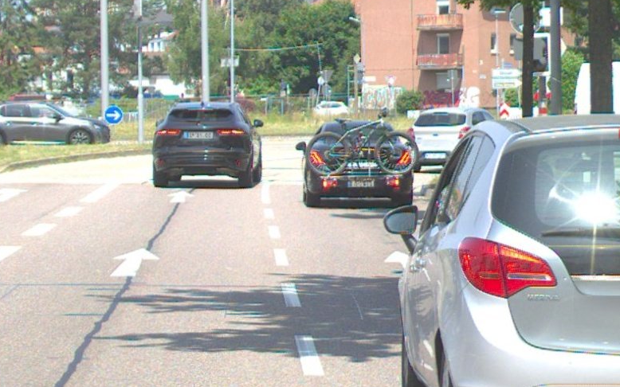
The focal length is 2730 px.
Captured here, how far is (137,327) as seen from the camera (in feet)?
65.7

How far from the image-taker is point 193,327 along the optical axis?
20118 millimetres

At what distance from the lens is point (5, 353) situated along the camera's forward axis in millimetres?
17753

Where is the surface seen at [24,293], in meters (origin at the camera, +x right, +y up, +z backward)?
(-2.47, -0.86, -23.78)

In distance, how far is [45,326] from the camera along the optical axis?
20.0 meters

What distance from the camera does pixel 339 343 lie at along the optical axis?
62.2ft

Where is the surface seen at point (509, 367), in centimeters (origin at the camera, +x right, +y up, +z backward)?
(80, -69, -1097)

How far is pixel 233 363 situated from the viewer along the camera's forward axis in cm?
1738

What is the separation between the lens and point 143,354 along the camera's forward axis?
1806 cm

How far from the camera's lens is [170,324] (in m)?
20.2

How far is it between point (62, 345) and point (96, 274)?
7.53 m

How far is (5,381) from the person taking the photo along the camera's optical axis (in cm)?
1600

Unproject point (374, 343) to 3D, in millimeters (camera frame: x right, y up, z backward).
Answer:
(455, -1039, -19044)

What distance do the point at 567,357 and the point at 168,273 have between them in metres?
15.5
